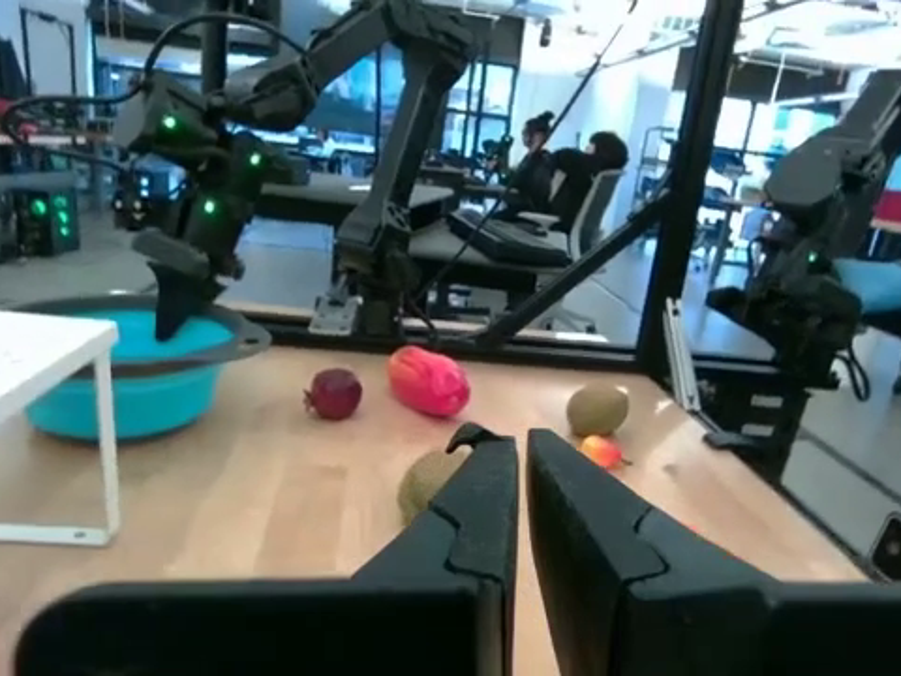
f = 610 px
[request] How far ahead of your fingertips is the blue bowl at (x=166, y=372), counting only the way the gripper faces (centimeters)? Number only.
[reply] 30.8
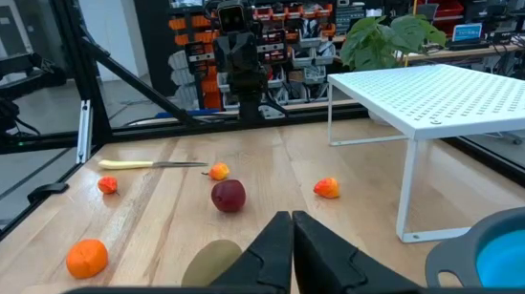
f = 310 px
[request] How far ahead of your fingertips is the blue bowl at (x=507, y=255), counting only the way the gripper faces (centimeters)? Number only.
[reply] 10.6
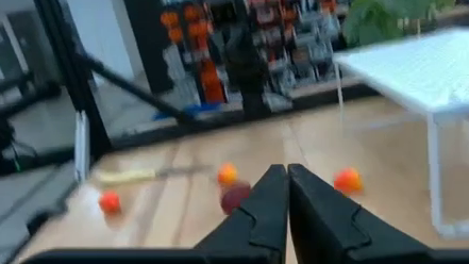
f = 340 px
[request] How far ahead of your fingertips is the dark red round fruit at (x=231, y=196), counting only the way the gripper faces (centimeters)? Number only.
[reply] 26.6
